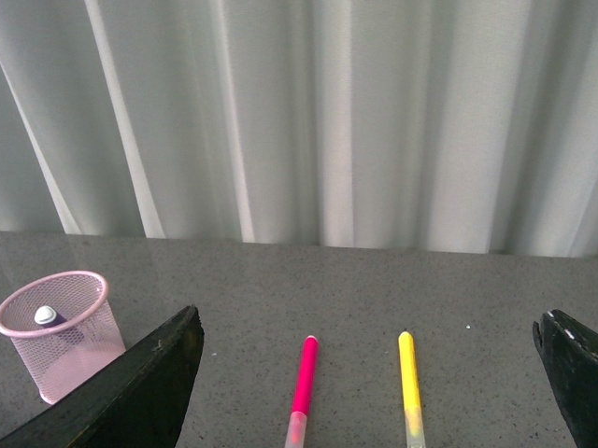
Between the spot at pixel (15, 335) and the spot at pixel (12, 225), what's closest to the camera? The spot at pixel (15, 335) is in front.
distance from camera to the spot at pixel (510, 55)? Measure in mm. No need to be exact. Looks like 464 mm.
Find the depth of the spot at pixel (167, 393). Measure in mm. No need to be exact. 83 mm or so.
Depth to the spot at pixel (311, 295), please. Measure in mm. No need to be exact. Somewhere near 532 mm.
